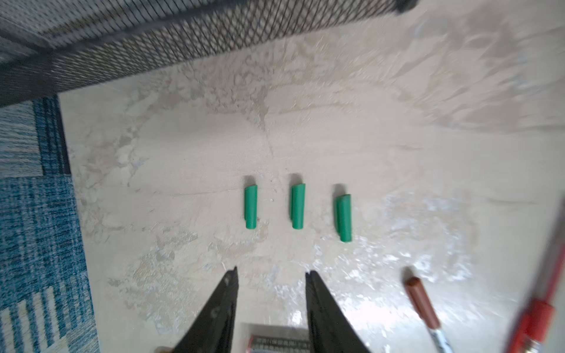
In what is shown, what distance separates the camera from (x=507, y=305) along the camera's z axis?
0.166 m

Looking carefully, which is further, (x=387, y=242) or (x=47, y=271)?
(x=47, y=271)

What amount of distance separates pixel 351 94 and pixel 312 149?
5.9 cm

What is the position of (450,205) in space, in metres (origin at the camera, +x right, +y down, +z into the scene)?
(0.153, 0.027, 0.171)

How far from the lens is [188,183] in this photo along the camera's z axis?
215mm

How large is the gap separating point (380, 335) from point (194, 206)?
0.715ft

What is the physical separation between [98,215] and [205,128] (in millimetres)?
170

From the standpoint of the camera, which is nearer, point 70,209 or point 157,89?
point 157,89

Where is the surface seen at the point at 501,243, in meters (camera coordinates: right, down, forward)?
(0.191, 0.056, 0.165)

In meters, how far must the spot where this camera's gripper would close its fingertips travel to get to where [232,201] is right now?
0.121

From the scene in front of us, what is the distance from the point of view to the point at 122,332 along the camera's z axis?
9.42 inches

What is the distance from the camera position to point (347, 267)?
0.188m

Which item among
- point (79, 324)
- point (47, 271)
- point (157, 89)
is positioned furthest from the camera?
point (79, 324)

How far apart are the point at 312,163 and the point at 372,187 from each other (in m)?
0.058

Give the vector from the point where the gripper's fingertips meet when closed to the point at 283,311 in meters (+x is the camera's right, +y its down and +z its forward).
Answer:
(0.011, 0.082, 0.105)

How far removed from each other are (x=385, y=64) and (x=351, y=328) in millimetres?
192

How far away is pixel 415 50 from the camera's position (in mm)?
171

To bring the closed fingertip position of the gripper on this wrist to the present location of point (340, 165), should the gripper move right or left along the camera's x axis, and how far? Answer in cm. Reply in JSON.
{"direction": "right", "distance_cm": 6.3}

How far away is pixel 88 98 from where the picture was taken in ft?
0.771

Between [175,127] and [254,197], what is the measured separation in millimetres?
113

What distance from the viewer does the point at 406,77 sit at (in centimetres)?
17.3

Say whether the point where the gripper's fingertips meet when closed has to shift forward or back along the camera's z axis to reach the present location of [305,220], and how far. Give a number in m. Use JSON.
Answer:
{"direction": "forward", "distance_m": 0.098}

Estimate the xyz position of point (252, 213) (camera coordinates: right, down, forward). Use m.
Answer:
(-0.021, 0.039, 0.197)

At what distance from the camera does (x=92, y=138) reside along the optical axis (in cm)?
23.6

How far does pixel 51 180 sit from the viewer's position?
0.917ft

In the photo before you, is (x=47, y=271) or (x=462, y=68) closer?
(x=462, y=68)

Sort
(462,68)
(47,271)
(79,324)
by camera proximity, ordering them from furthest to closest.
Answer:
(79,324)
(47,271)
(462,68)
